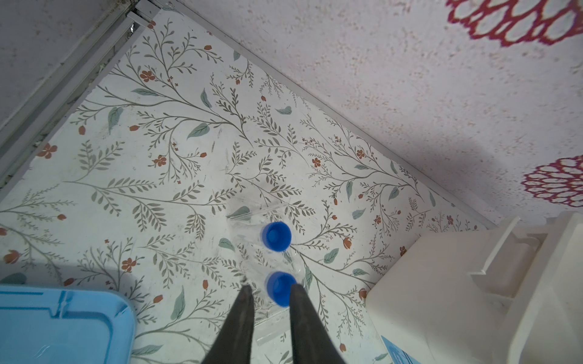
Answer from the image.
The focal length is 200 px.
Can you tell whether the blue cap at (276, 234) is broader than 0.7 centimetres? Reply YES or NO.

YES

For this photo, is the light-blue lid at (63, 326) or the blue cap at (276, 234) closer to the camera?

the blue cap

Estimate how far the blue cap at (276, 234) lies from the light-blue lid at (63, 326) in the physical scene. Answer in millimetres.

approx. 239 millimetres

